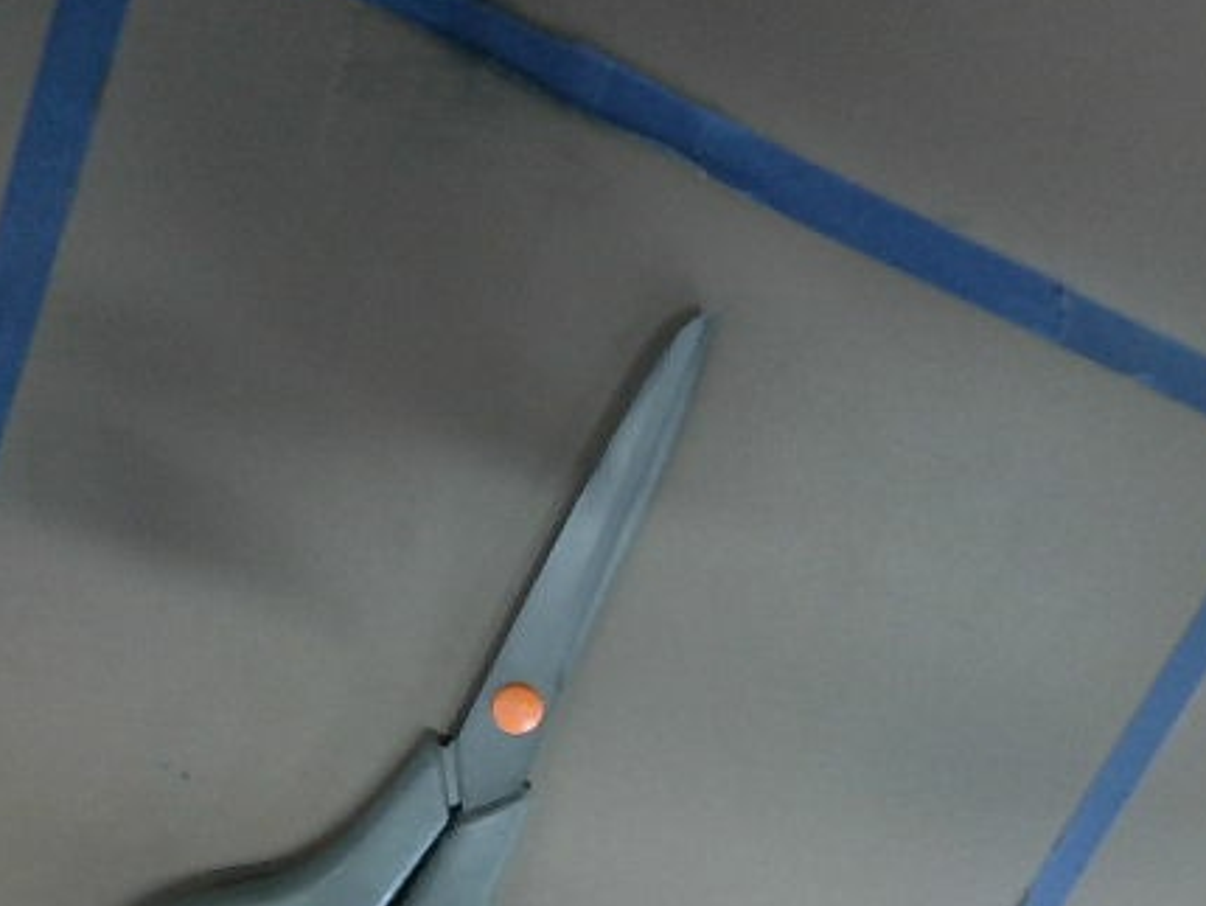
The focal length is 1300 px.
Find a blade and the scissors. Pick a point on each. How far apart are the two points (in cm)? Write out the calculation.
Blade: pixel (565, 598), depth ≈ 24.5 cm
Scissors: pixel (388, 901), depth ≈ 25.7 cm
Difference across the image ≈ 7.0 cm
Depth difference = 25.7 − 24.5 = 1.2 cm
Straight-line distance = √(difference across the image² + depth difference²) = √(7.0² + 1.2²) = 7.1 cm
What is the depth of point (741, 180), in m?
0.225
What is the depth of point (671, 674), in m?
0.257
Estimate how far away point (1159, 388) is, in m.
0.250
